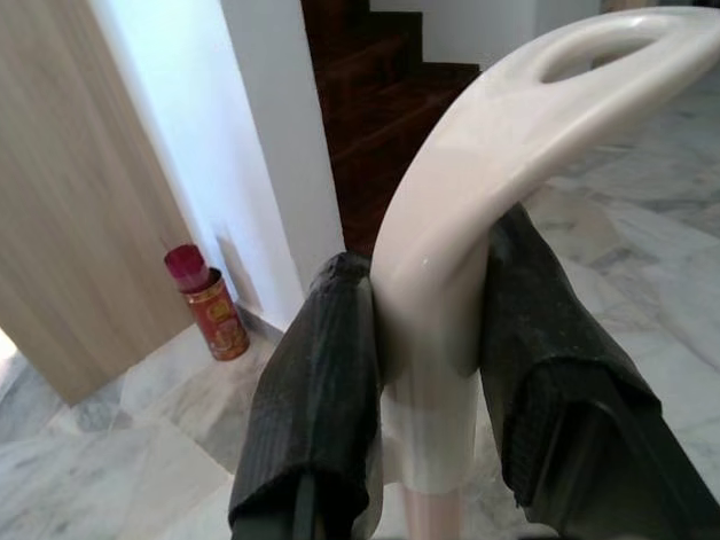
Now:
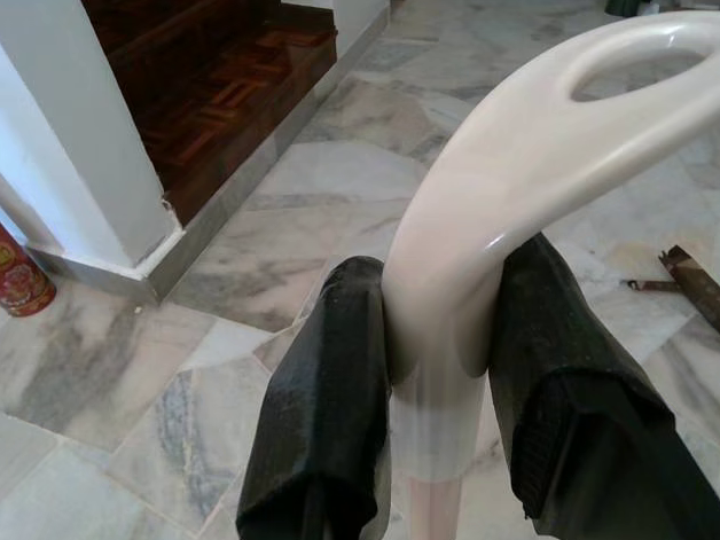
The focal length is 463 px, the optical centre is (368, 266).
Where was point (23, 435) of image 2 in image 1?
[204, 465]
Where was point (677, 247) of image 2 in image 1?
out of view
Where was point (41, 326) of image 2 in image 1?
[233, 372]
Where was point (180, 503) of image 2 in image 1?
out of view
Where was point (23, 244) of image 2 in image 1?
[234, 301]
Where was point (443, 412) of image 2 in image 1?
on the gripper
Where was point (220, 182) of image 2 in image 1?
hidden
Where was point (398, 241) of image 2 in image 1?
moved
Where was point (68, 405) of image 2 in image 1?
[240, 449]
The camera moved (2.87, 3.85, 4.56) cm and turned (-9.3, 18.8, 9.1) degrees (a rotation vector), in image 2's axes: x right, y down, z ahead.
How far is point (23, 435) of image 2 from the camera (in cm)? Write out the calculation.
Same point in image 1: (204, 465)
Lens distortion: small
With the camera's turn undone = (204, 465) rotated by (9.3, -18.8, -9.1) degrees = (57, 446)
Parallax in x = 57 - 23 = 34 px
Pixels from centre = 57 - 368 = -311 px
Depth = (focal length * move right - pixels from centre * move ahead) / parallax = (463 * 2.87 - (-311) * 4.56) / 34 = (1328.81 - (-1418.16)) / 34 = 2746.97 / 34 = 80.8 cm
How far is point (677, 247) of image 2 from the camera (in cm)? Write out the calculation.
Same point in image 1: out of view, so can't triangulate
Depth by eye: about 97.9 cm
